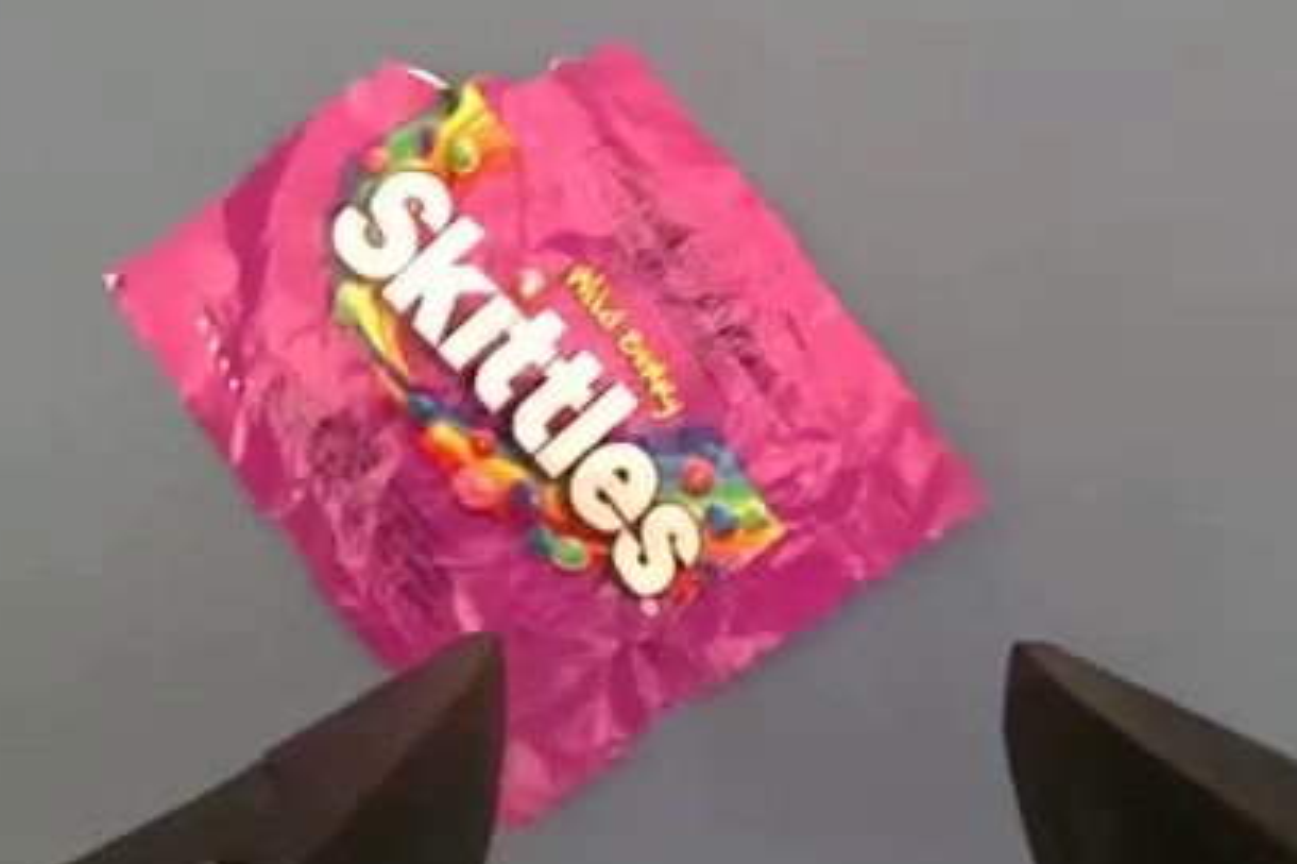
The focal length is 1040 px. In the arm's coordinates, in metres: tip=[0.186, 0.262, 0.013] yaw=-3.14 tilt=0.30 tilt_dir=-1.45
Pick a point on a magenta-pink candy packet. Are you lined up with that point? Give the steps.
Magenta-pink candy packet: at (568, 425)
Going straight down, the gripper lands at: (760, 628)
Gap right in the image ≈ -0.025 m
Gap up in the image ≈ 0.026 m
Image right, in the arm's axes = (cos(yaw), sin(yaw)) = (cos(-3.14), sin(-3.14)) = (-1.000, -0.002)
Image up, in the arm's axes = (-sin(yaw), cos(yaw)) = (0.002, -1.000)
Move = gap right × image right + gap up × image up = -0.025 × (-1.000, -0.002) + 0.026 × (0.002, -1.000) = (0.025, -0.026) m
Target = tip + move = (0.186, 0.262) + (0.025, -0.026) = (0.211, 0.236) m
Length of the move = √(0.025² + (-0.026)²) = 0.036 m
Lined up (within 0.02 m)? 0.036 ≥ 0.02, so no
